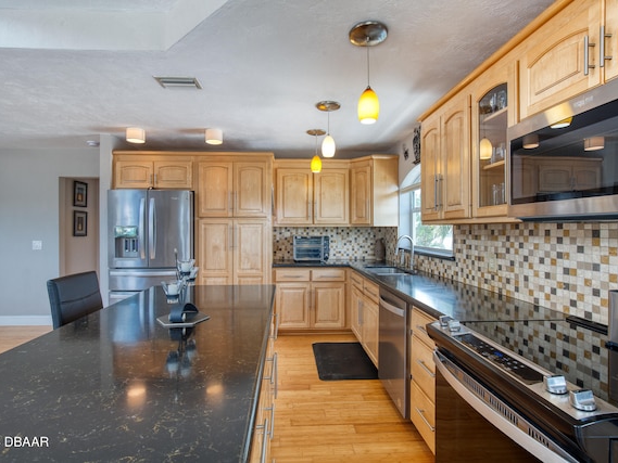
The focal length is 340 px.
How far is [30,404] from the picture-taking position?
2.69 feet

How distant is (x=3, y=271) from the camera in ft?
15.0

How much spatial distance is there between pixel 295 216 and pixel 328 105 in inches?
71.2

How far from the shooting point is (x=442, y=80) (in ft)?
7.82

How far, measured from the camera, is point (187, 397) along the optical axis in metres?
0.85

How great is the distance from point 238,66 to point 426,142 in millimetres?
1429

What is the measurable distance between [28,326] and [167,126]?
11.3 ft

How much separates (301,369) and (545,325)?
7.15ft

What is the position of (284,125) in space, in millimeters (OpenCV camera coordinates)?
(-251, -1074, 3425)

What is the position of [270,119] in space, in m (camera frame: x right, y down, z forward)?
(-0.36, -1.07, 3.26)

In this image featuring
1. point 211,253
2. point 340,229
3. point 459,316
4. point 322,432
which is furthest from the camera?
point 340,229

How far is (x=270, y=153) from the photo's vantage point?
13.4 feet

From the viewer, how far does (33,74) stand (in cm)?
230

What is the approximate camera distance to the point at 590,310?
1521 millimetres

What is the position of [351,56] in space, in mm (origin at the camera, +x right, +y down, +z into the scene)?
(254, -1046, 2032)

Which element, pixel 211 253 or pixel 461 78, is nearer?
pixel 461 78

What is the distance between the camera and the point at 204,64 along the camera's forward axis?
2.14 metres

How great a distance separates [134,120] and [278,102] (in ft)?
5.06

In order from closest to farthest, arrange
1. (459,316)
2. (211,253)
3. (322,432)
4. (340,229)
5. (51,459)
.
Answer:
(51,459) → (459,316) → (322,432) → (211,253) → (340,229)

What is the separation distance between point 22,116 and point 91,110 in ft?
2.67

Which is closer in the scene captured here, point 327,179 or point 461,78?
point 461,78

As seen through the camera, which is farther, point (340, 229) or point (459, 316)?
point (340, 229)

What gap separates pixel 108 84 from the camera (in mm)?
2439
